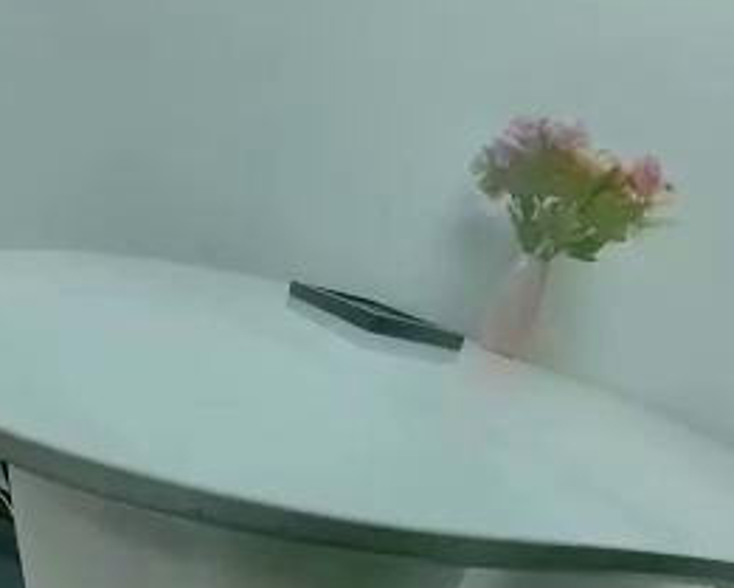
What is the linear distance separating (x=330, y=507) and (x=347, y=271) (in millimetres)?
644

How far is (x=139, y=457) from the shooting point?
9.0 cm

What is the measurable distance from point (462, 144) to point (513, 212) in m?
0.166

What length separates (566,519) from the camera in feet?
0.366

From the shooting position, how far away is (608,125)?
0.677m

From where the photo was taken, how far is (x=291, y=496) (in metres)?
0.083

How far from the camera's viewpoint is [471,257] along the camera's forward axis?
700mm

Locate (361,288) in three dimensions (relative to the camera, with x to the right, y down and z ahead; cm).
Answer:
(-0.9, -1.0, 71.8)

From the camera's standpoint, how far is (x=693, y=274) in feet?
2.161

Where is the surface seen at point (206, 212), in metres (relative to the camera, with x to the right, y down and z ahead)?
(-0.274, -0.153, 0.747)

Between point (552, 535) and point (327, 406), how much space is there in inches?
3.30

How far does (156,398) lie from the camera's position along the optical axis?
0.110 metres

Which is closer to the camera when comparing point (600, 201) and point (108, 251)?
point (600, 201)

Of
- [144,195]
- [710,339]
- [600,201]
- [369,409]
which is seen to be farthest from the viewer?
[144,195]

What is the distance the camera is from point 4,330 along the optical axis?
132 mm

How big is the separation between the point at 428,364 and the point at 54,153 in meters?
0.912

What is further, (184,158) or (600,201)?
(184,158)

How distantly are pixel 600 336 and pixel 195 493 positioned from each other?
719 mm

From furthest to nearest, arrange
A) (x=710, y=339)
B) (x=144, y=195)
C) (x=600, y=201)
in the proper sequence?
(x=144, y=195) > (x=710, y=339) > (x=600, y=201)

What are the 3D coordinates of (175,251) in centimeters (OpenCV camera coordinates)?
(-33.8, -9.0, 75.2)

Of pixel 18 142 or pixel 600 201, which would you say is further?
pixel 18 142

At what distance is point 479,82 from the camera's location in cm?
69.9

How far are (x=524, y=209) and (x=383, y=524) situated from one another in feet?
1.843
